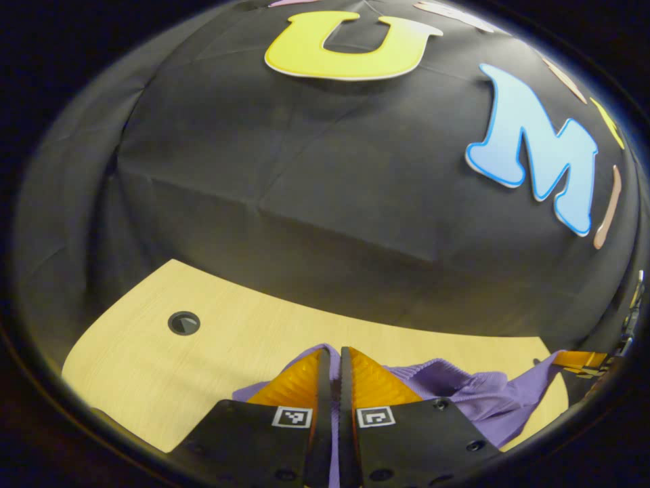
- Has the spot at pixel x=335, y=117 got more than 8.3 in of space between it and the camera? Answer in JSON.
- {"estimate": true}
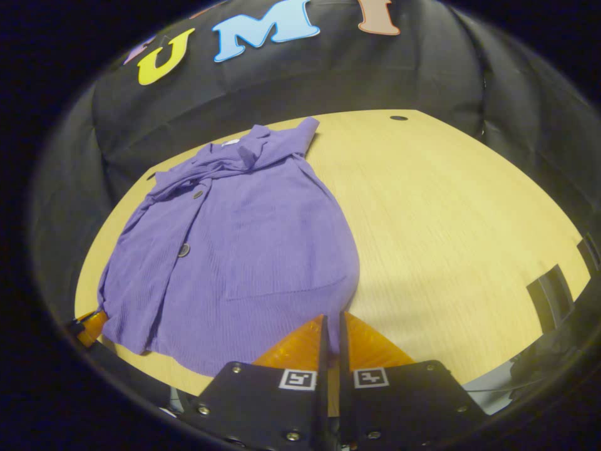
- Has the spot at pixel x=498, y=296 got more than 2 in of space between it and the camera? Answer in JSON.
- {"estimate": true}
